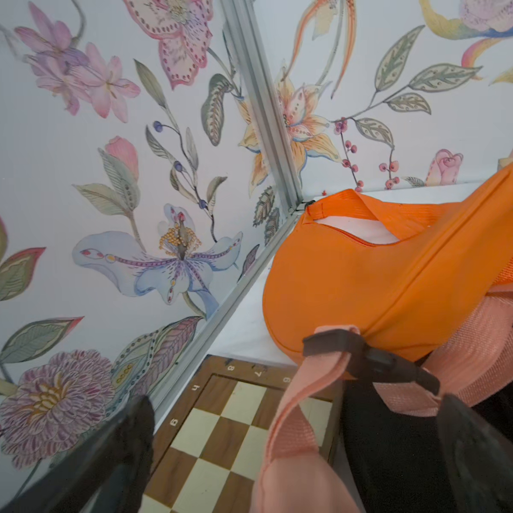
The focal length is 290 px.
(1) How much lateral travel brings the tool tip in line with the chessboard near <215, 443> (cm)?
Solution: 5.2 cm to the left.
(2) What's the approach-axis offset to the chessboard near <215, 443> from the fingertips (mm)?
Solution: About 50 mm.
